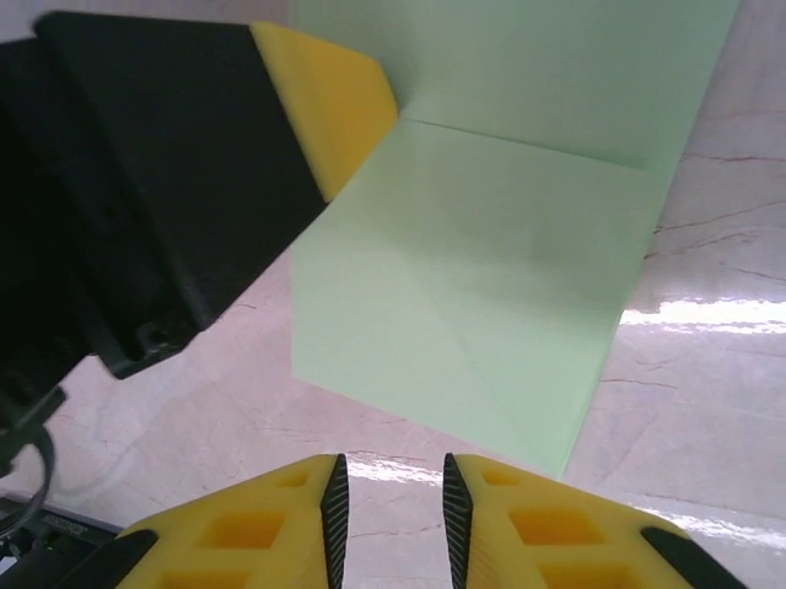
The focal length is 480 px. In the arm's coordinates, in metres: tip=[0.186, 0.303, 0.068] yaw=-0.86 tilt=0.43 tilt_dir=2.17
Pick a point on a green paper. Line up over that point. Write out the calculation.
Green paper: at (464, 276)
Spot straight below the gripper: (477, 340)
Error right in the image ~ -0.005 m
Error up in the image ~ 0.020 m
Image right, in the arm's axes = (cos(yaw), sin(yaw)) = (cos(-0.86), sin(-0.86)) = (0.652, -0.758)
Image up, in the arm's axes = (-sin(yaw), cos(yaw)) = (0.758, 0.652)
Move = error right * image right + error up * image up = -0.005 * (0.652, -0.758) + 0.020 * (0.758, 0.652) = (0.012, 0.017) m
Target = tip + move = (0.186, 0.303) + (0.012, 0.017) = (0.198, 0.320) m
Length of the move = sqrt(0.012**2 + 0.017**2) = 0.021 m
Lined up before moving (within 0.02 m)? 0.021 >= 0.02, so no
